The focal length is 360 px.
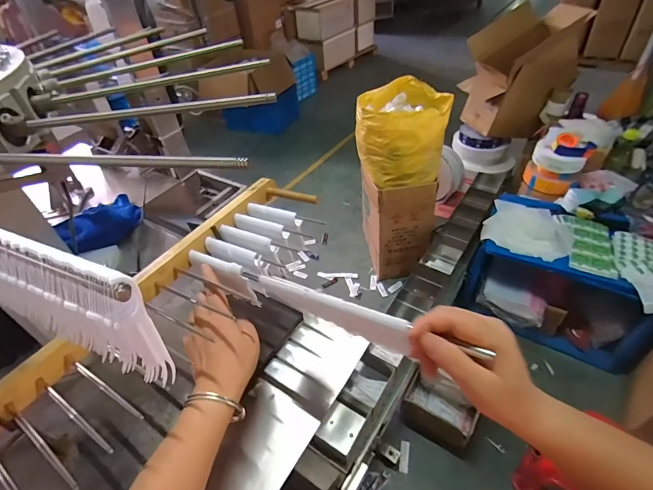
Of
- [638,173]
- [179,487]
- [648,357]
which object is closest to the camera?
[179,487]

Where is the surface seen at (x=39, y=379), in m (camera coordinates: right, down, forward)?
(-0.274, 0.128, 0.347)

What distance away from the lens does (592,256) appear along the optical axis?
4.366 feet

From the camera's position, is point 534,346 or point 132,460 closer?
point 132,460

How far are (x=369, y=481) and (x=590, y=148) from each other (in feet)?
5.130

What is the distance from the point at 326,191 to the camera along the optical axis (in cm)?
236.9

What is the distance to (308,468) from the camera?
0.987 metres

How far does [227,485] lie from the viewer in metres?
0.383

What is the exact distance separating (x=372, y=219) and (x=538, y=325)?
0.796 metres

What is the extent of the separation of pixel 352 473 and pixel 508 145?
6.454 feet

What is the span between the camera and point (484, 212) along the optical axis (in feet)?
5.633

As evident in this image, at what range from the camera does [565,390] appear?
4.869ft

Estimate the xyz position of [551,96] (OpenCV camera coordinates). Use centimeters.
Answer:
(119.9, -79.1, 194.1)

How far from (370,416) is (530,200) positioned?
1246mm

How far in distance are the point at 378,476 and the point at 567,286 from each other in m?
0.958

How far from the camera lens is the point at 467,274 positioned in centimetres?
156.7

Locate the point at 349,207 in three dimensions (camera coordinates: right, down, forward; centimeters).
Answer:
(14.4, -23.7, 231.4)

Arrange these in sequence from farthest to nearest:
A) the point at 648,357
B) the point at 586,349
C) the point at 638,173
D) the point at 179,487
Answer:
the point at 638,173 → the point at 586,349 → the point at 648,357 → the point at 179,487

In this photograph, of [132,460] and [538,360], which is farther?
[538,360]

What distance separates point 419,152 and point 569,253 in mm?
667

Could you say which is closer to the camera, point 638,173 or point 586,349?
point 586,349

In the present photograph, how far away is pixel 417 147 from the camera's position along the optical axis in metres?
1.382

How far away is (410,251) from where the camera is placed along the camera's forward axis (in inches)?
66.45
